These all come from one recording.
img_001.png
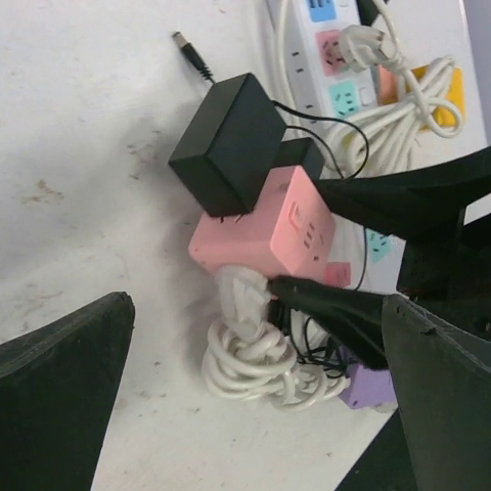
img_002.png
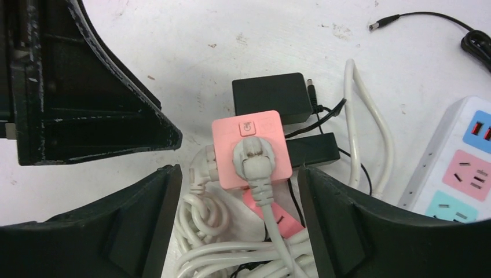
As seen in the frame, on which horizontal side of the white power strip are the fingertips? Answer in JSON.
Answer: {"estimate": "left"}
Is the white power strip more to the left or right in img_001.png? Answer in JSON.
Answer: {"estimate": "right"}
